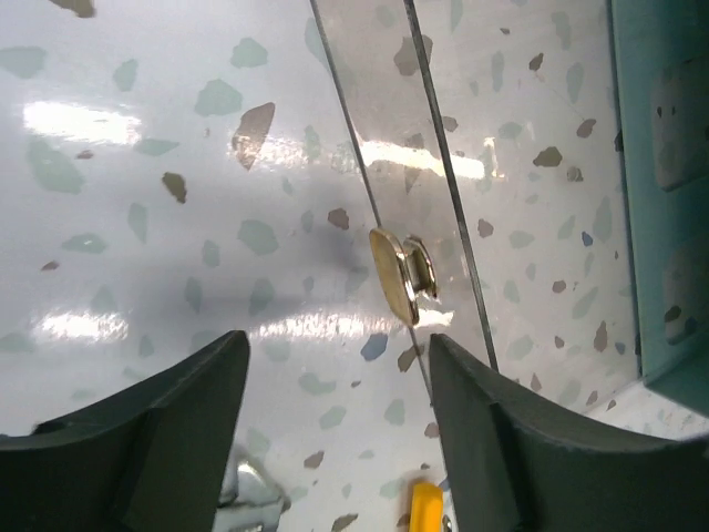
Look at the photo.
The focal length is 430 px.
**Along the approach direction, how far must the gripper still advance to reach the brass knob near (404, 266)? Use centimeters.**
2.3 cm

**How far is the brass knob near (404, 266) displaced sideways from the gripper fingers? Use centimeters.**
right: 2.4 cm

